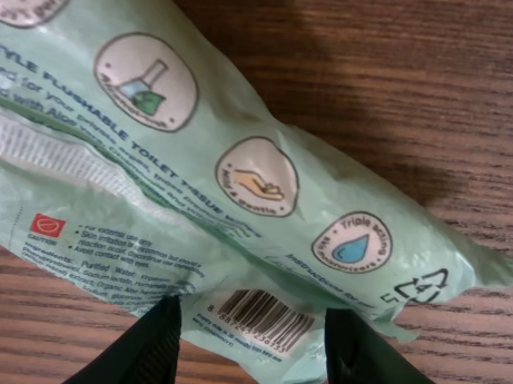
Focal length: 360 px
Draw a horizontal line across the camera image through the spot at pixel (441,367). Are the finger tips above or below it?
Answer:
above
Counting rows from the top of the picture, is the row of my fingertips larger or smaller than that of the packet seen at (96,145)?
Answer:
larger
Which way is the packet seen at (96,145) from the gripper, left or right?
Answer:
left
